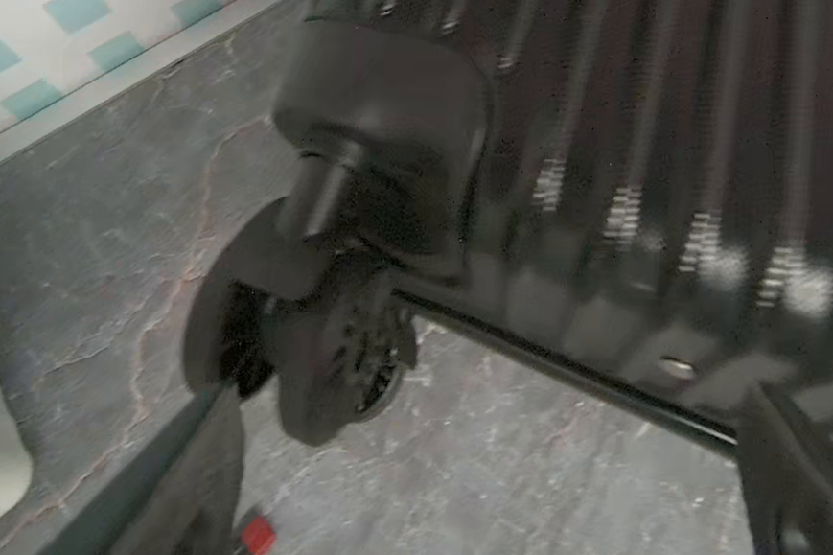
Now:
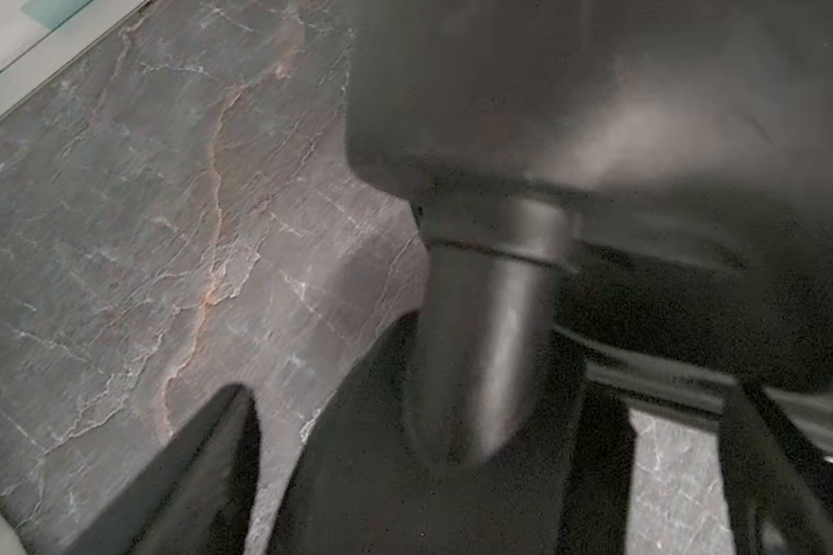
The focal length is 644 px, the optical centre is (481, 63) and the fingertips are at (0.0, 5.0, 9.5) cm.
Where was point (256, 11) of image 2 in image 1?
[257, 75]
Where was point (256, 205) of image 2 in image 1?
[232, 213]
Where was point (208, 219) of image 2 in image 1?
[196, 218]
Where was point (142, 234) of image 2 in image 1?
[146, 223]
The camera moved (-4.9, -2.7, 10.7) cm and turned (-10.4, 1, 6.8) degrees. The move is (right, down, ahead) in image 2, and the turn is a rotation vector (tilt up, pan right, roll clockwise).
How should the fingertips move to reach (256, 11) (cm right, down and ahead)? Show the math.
Same point in image 1: (257, 75)
Lens distortion: small, but non-square pixels can throw off triangulation
Depth by eye ≈ 31.0 cm
Right of the camera ≈ -10.9 cm
Down from the camera ≈ -2.3 cm
From the fingertips = (right, down, depth) − fingertips = (-10.9, -2.3, 31.0) − (0.0, 5.0, 9.5) = (-10.9, -7.3, 21.5) cm
Between the fingers? no
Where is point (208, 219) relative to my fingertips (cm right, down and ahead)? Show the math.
Same point in image 1: (196, 218)
Lens distortion: small
Without the rotation = (196, 218) rotated by (10.4, -1, -6.8) degrees = (205, 131)
Shift in y = 131 − 219 = -88 px
Pixels from centre = 131 − 63 = 68 px
Depth = (focal length × move down − pixels from centre × move ahead) / shift = (644 × (-2.7) − 68 × 10.7) / (-88) = (-1738.8 − 727.6) / (-88) = -2466.4 / (-88) = 28.0 cm
Right of the camera ≈ -12.0 cm
Down from the camera ≈ 6.4 cm
From the fingertips = (right, down, depth) − fingertips = (-12.0, 6.4, 28.0) − (0.0, 5.0, 9.5) = (-12.0, 1.4, 18.5) cm
Between the fingers? no
